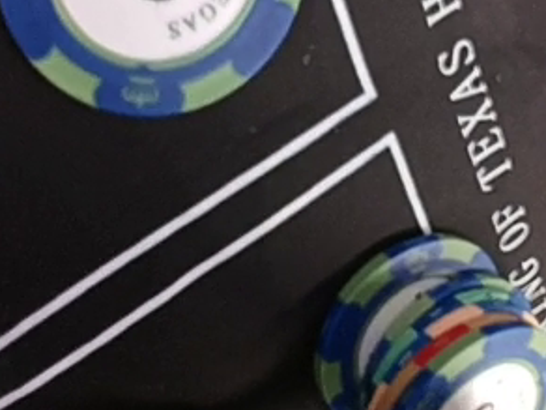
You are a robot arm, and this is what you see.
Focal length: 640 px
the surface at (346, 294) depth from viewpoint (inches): 4
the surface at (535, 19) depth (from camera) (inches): 4
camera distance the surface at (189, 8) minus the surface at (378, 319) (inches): -1
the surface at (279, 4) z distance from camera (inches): 3
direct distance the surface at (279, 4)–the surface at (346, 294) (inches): 2
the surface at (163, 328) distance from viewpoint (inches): 4
